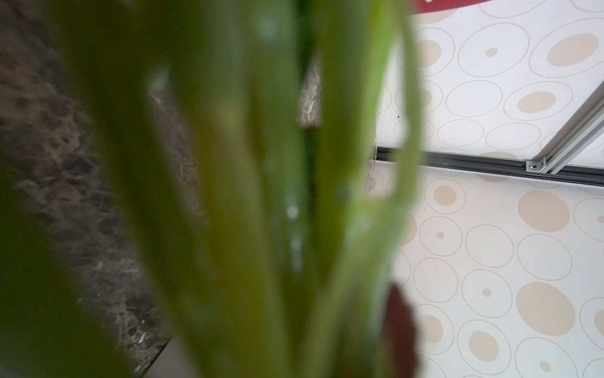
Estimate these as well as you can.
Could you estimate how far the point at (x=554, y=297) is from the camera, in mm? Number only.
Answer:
549
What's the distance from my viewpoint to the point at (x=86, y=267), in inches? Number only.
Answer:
3.5
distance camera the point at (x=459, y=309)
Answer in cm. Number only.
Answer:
58.9
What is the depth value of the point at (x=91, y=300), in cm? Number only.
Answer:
9.1
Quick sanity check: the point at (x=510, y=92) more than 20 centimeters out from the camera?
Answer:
Yes
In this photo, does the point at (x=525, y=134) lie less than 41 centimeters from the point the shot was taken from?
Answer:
No
